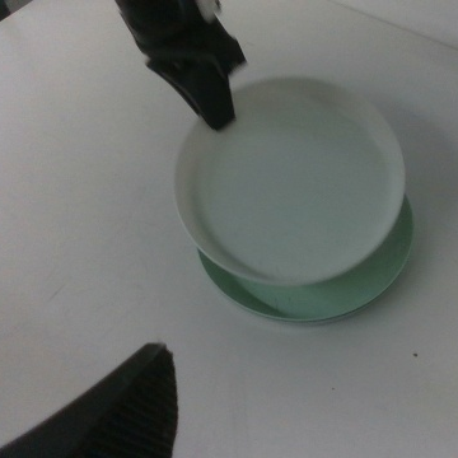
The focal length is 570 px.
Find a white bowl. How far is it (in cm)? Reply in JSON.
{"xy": [288, 178], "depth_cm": 48.5}
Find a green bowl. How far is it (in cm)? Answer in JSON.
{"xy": [333, 299], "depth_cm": 46.4}
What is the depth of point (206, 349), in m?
0.450
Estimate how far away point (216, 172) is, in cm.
48.8
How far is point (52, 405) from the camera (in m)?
0.431
